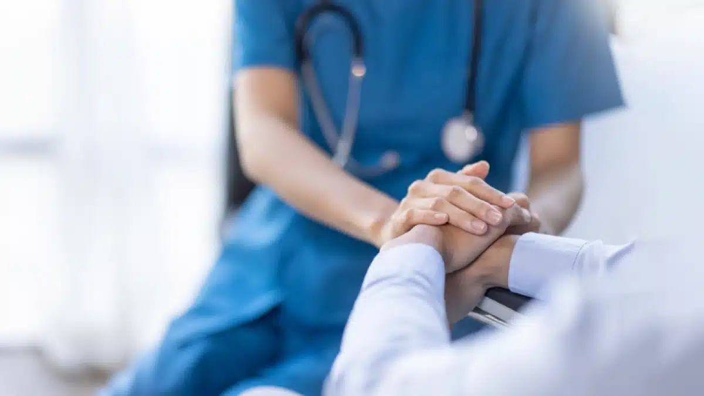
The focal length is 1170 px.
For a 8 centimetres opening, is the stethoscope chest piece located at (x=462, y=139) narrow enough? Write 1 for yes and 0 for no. 1
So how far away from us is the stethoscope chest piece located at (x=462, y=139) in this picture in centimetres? 108.6
